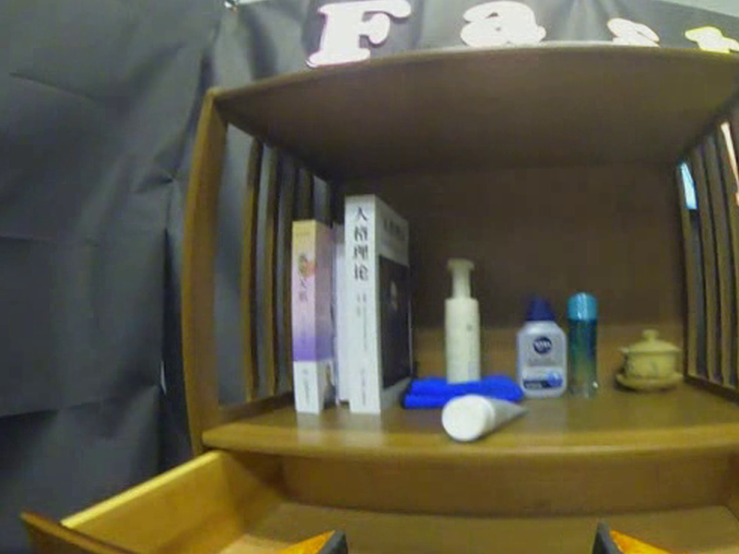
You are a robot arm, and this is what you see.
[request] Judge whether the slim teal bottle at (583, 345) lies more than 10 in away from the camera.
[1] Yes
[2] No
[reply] [1] Yes
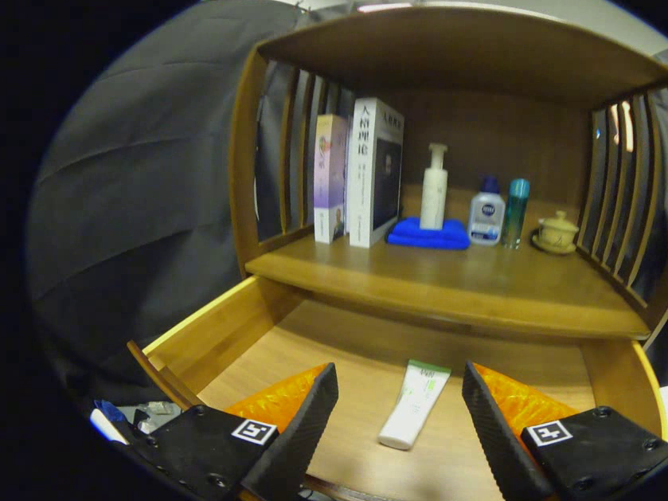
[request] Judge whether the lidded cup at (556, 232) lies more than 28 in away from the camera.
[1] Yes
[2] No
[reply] [2] No
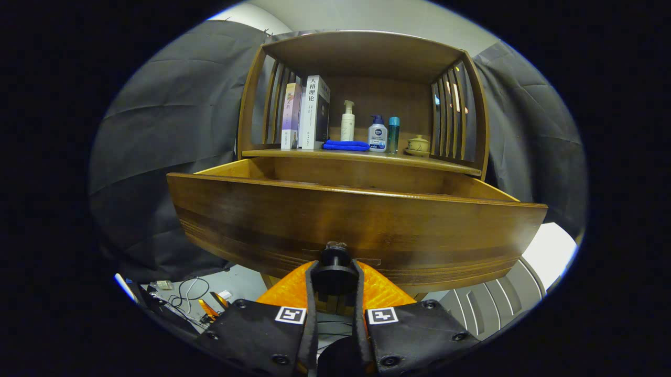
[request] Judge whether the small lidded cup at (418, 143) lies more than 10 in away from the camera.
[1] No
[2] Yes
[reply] [2] Yes
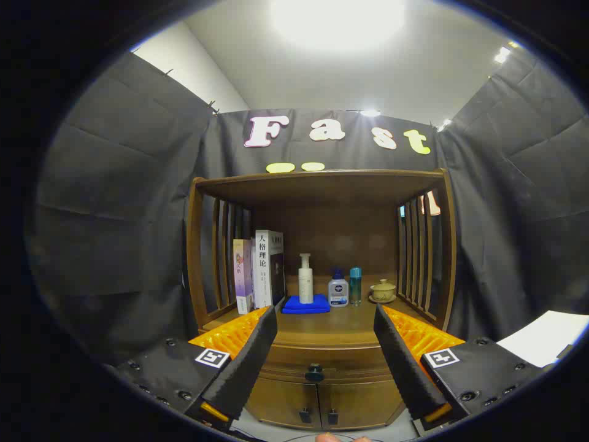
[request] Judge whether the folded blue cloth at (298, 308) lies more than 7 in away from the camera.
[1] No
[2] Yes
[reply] [2] Yes
